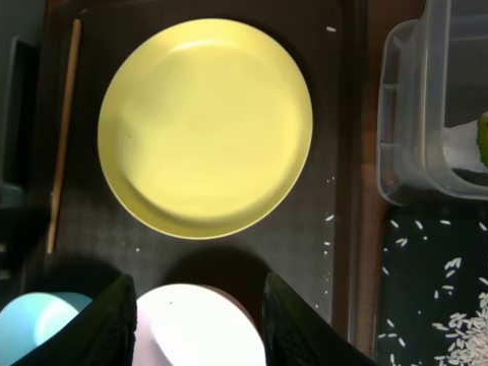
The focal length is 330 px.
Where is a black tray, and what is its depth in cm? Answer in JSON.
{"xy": [229, 262], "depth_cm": 27.7}
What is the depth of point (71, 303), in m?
0.28
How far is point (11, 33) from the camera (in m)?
0.32
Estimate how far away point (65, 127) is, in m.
0.33
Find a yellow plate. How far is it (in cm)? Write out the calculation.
Position in the image: (205, 118)
Endpoints: (99, 129), (311, 129)
Size in the image = 311 - 99 = 212 px
Physical size ≈ 18.7 cm
Distance from the camera = focal length * physical size / size in the image = 330 * 18.7 / 212 = 29.1 cm
